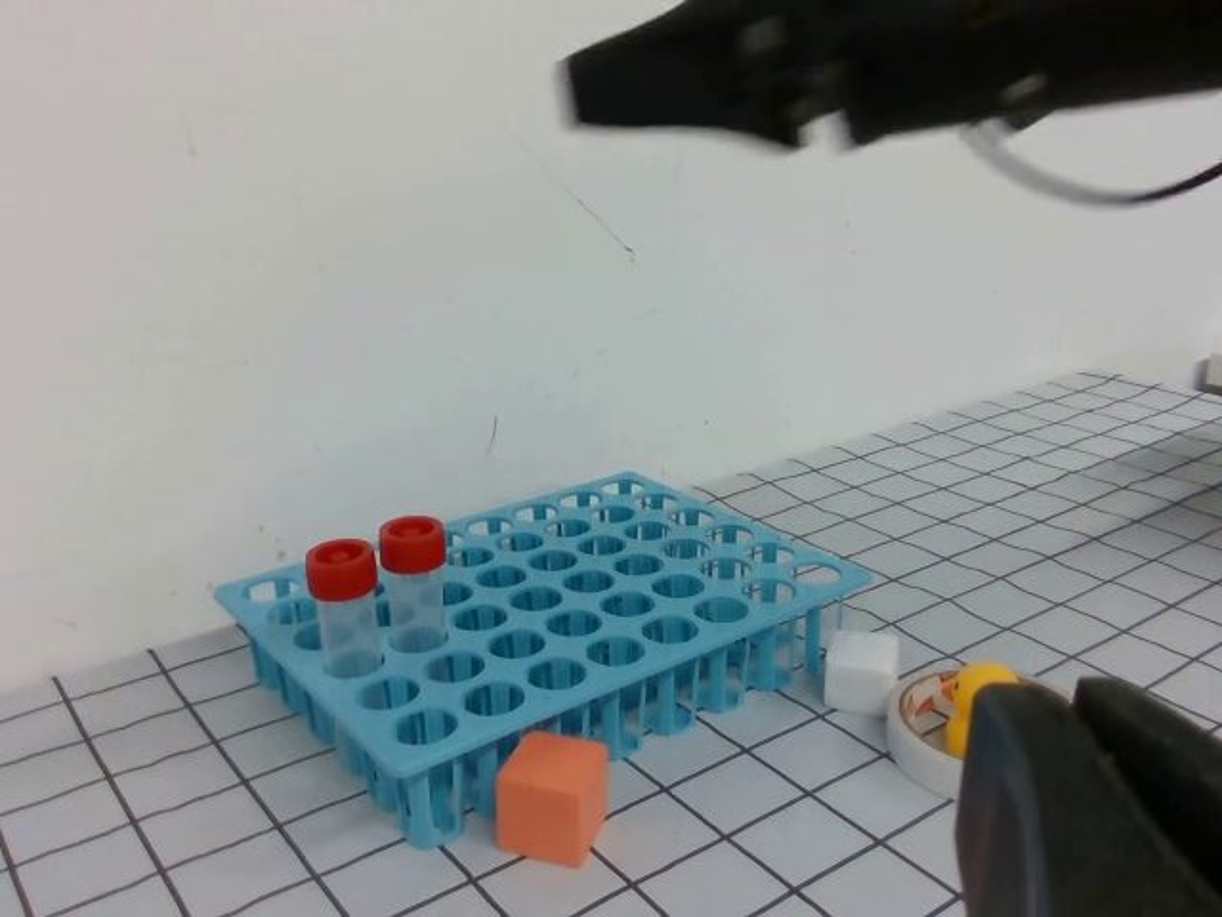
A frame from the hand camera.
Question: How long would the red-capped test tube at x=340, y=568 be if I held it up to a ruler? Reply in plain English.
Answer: I'd put the red-capped test tube at x=340, y=568 at 6.0 cm.

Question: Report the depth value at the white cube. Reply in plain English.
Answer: 58.9 cm.

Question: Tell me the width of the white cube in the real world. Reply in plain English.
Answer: Best guess: 3.5 cm.

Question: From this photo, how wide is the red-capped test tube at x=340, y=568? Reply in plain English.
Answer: Probably around 2.4 cm.

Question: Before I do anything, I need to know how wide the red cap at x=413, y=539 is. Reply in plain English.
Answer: The red cap at x=413, y=539: about 2.9 cm.

